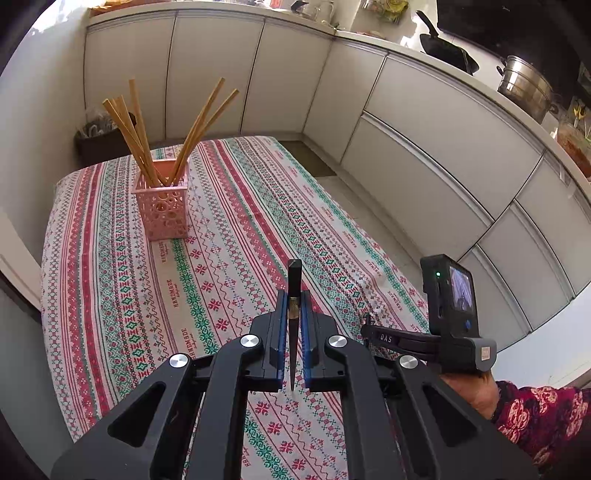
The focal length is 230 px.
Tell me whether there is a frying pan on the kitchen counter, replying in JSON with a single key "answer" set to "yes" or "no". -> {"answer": "yes"}
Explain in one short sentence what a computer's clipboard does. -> It temporarily holds copied or cut data so it can be pasted elsewhere.
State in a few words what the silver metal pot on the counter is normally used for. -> Cooking food
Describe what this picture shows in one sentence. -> A black two-fingered gripper holds a thin, dark upright object over a table with a patterned cloth and a pink holder of wooden sticks, while a person's hand is at the right in a kitchen with pale cabinets.
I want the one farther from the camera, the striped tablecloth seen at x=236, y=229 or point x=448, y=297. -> striped tablecloth seen at x=236, y=229
